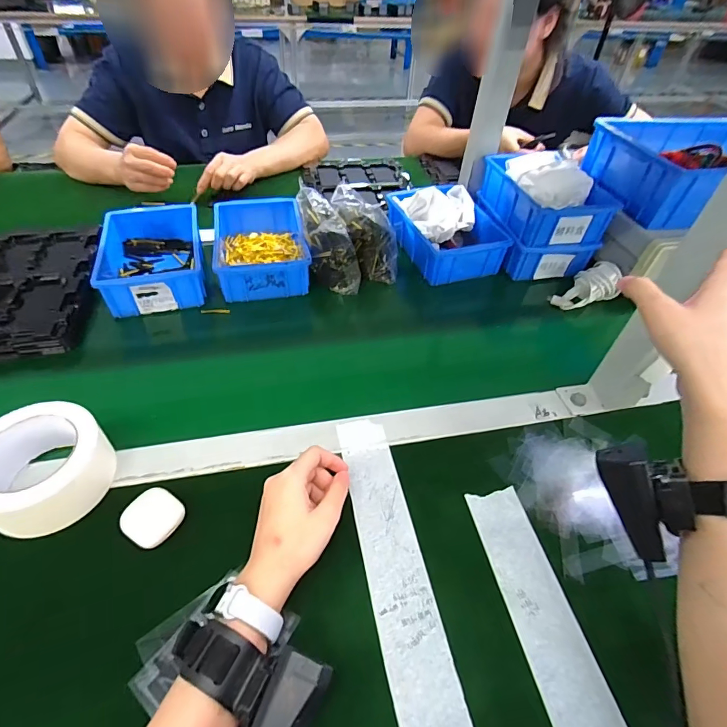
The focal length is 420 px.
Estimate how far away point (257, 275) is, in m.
0.65
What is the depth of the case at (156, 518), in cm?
37.9
